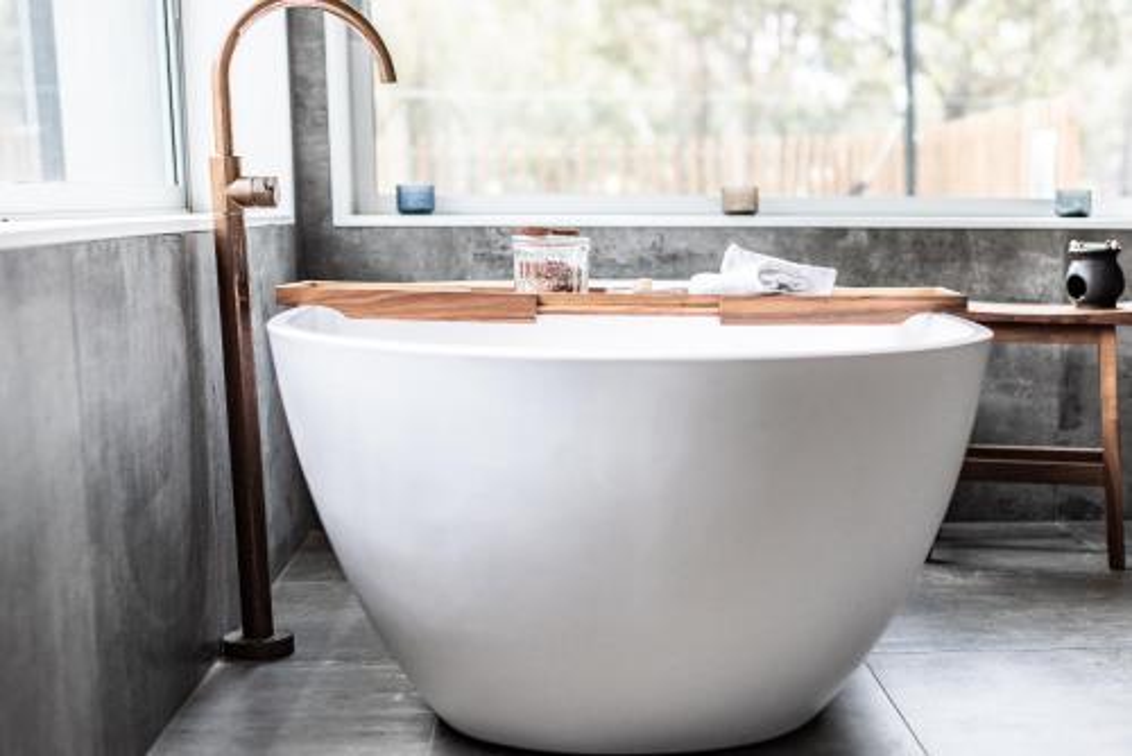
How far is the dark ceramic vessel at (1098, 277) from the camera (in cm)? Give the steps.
Endpoints: (1095, 241), (1095, 308)
Actual size ≈ 15.9 cm
Size in pixels = 308 − 241 = 67 px
Focal length ≈ 1280 px
Depth = focal length × actual size / size in pixels = 1280 × 15.9 / 67 = 303.8 cm
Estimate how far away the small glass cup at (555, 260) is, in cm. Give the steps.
Endpoints: (512, 260), (589, 260)
Actual size ≈ 15.4 cm
Size in pixels = 589 − 512 = 77 px
Depth = focal length × actual size / size in pixels = 1280 × 15.4 / 77 = 256.0 cm
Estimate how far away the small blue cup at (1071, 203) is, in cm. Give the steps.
Endpoints: (1054, 203), (1093, 203)
Actual size ≈ 10.4 cm
Size in pixels = 1093 − 1054 = 39 px
Depth = focal length × actual size / size in pixels = 1280 × 10.4 / 39 = 341.3 cm
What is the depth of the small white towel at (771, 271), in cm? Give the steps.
Endpoints: (689, 279), (836, 279)
Actual size ≈ 27.9 cm
Size in pixels = 836 − 689 = 147 px
Depth = focal length × actual size / size in pixels = 1280 × 27.9 / 147 = 242.9 cm
